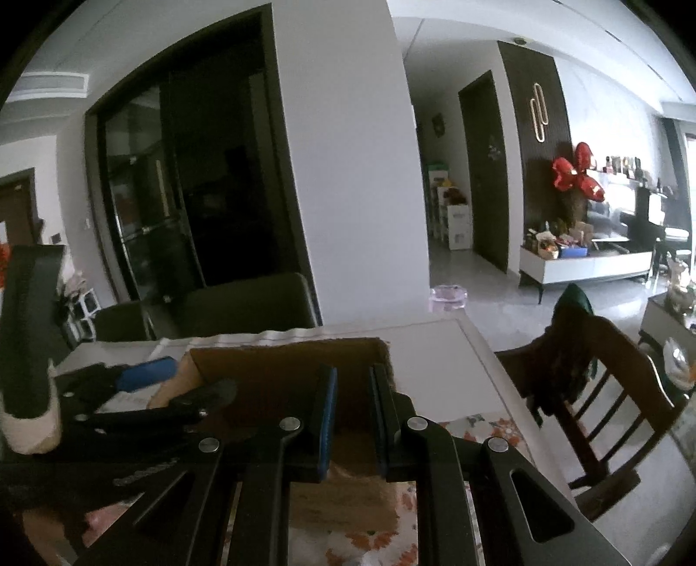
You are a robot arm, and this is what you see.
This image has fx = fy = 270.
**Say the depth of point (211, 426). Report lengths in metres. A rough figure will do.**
It's about 0.28 m away.

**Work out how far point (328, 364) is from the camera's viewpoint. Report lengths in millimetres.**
265 mm, roughly.

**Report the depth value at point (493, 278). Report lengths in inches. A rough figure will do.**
94 in.

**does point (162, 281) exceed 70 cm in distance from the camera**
Yes

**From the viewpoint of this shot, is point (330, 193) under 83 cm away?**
No

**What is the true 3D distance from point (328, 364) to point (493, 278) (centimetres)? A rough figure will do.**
approx 256 cm

